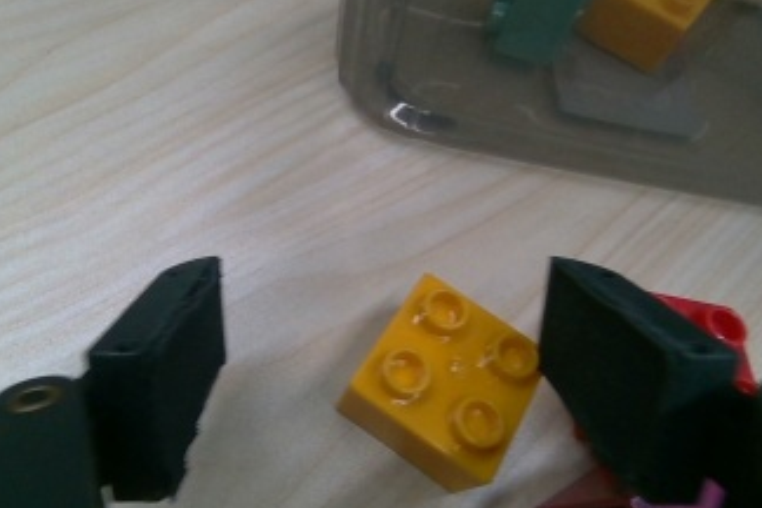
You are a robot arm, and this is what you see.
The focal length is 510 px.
Let me know whether the yellow four-stud brick exceeds 1 centimeter in width.
yes
How far off is the yellow four-stud brick from whoever took this picture, in cm? No need to be exact. Tell me briefly.
Around 10 centimeters.
